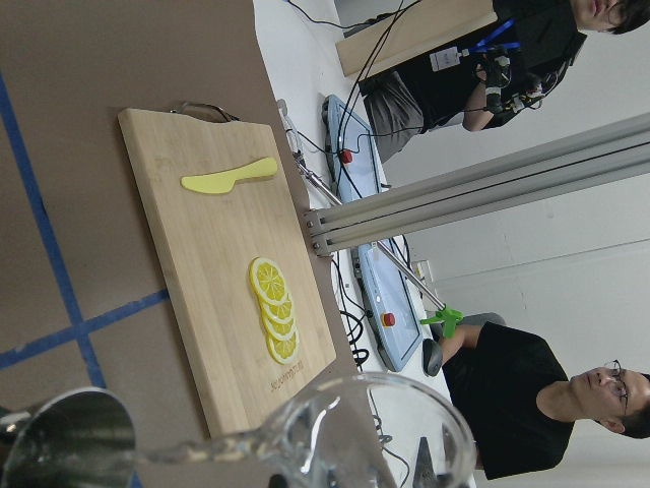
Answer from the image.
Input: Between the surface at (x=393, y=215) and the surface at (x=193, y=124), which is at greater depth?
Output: surface at (x=393, y=215)
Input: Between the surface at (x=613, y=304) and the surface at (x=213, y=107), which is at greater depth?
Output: surface at (x=613, y=304)
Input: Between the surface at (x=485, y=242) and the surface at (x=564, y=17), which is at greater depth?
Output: surface at (x=485, y=242)
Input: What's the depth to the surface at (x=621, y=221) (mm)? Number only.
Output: 2182
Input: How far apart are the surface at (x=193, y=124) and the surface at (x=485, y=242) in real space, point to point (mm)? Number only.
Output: 2210
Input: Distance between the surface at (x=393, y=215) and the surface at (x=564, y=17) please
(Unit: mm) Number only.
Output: 742
